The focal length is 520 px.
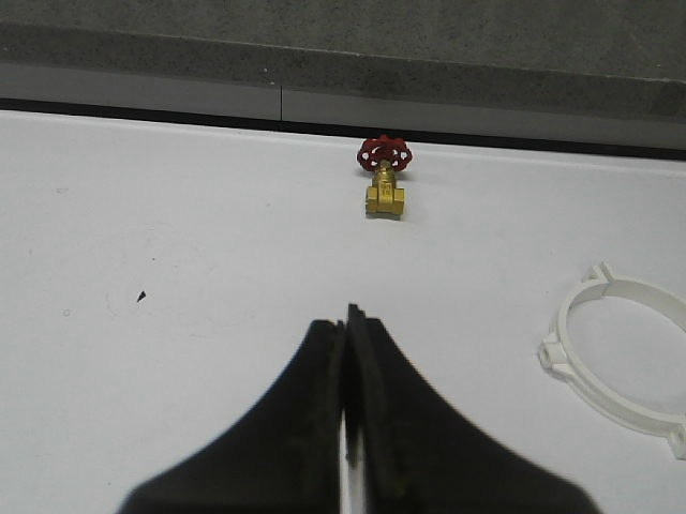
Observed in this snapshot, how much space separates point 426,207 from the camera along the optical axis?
0.496m

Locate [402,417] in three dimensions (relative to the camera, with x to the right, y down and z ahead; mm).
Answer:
(9, 27, 78)

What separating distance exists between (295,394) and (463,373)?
12.25 inches

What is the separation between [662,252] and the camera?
47.7 centimetres

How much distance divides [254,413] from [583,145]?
22.83 inches

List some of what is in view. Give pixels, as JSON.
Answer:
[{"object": "ring", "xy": [622, 359]}]

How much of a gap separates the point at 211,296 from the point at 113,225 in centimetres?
11.8

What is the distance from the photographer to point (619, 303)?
0.431m

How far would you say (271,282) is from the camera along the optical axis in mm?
418

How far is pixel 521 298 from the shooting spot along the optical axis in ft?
1.400

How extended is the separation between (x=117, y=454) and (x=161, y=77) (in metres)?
0.358

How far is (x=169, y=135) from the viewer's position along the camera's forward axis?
21.42 inches

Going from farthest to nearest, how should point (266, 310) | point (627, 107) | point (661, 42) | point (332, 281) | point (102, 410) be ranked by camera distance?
point (661, 42)
point (627, 107)
point (332, 281)
point (266, 310)
point (102, 410)

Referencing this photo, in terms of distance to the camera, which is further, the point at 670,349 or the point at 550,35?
the point at 550,35

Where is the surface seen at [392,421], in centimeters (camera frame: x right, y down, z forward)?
(0.7, 2.7, 7.6)

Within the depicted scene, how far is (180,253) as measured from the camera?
1.417 ft

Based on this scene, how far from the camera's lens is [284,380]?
9.2cm

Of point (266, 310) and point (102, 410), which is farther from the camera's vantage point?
point (266, 310)
